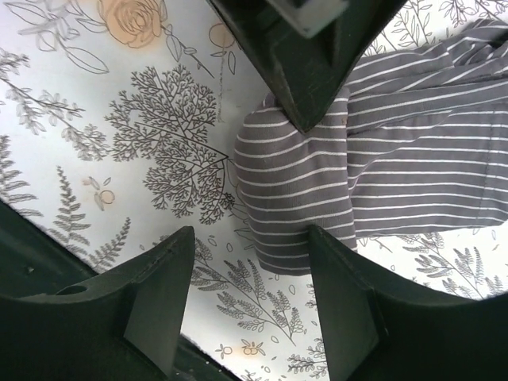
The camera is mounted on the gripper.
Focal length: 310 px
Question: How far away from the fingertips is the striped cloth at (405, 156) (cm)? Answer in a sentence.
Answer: That's about 8.8 cm.

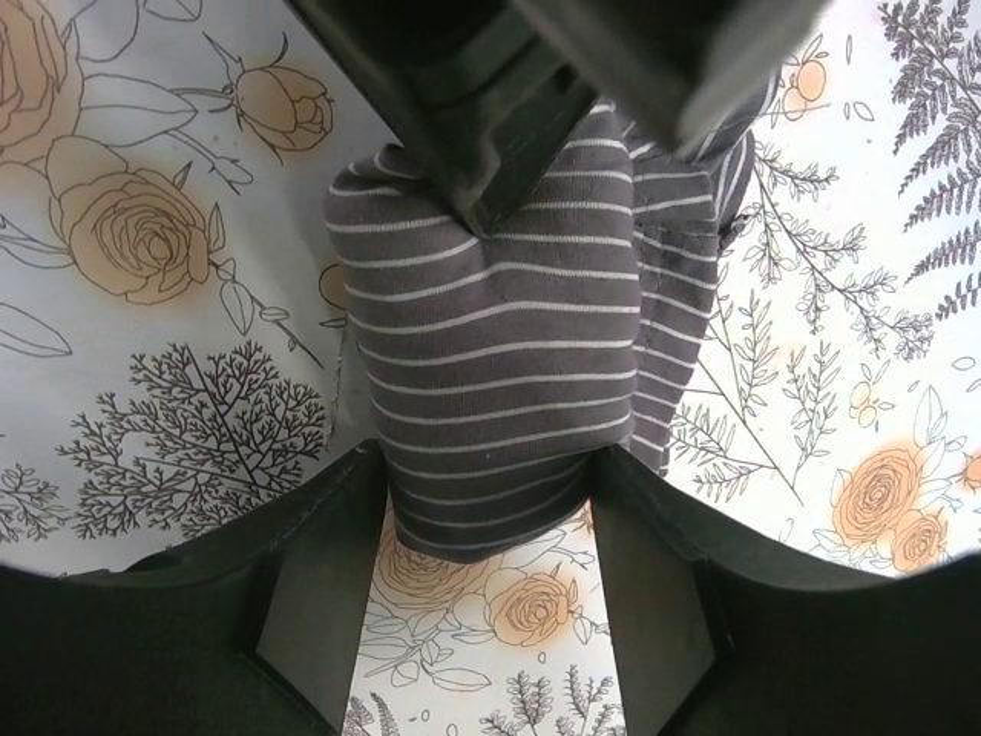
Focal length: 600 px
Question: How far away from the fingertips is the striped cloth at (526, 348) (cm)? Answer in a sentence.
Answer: That's about 4.2 cm.

